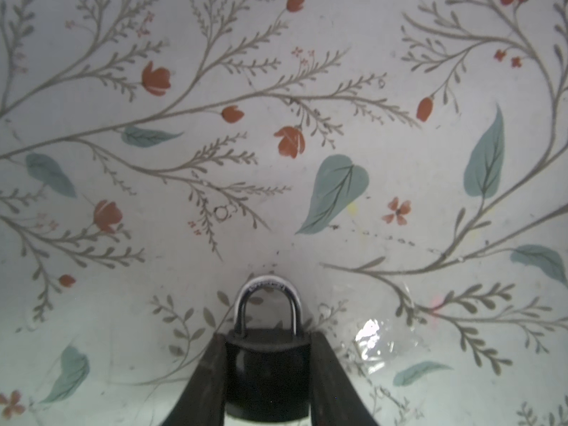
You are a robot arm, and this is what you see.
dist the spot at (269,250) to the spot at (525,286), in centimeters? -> 10.4
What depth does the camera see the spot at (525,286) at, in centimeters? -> 10.2
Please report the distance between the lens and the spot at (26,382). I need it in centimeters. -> 9.5
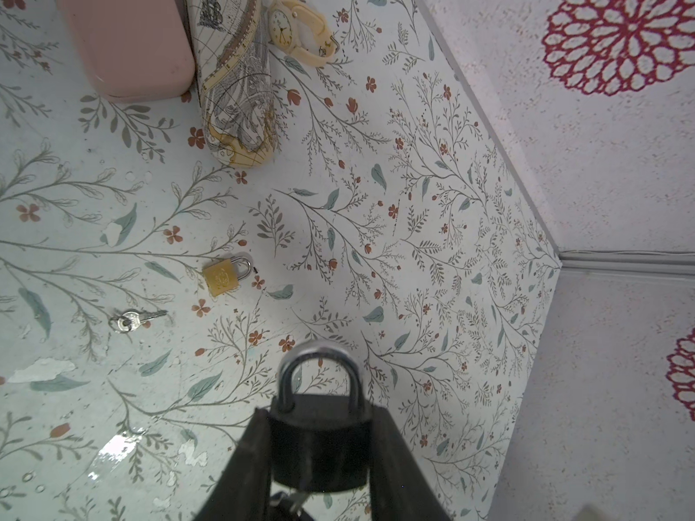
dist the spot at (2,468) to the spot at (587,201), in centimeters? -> 84.5
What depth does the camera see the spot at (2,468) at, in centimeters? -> 17.4
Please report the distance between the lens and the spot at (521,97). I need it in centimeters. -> 49.3
